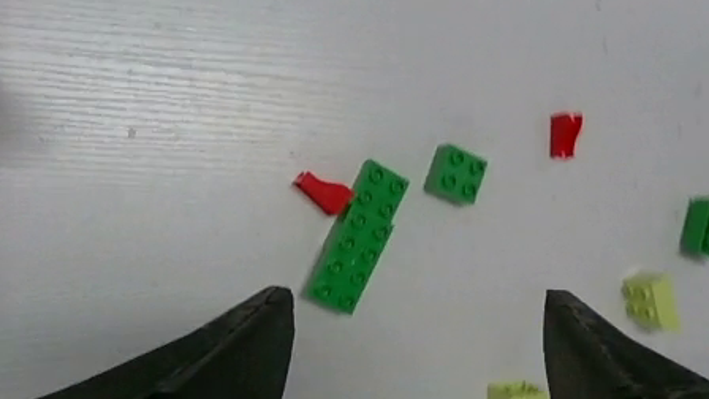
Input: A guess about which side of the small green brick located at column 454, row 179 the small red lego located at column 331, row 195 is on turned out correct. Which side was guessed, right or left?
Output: Left
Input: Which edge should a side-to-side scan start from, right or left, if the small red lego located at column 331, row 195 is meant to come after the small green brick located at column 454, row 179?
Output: Right
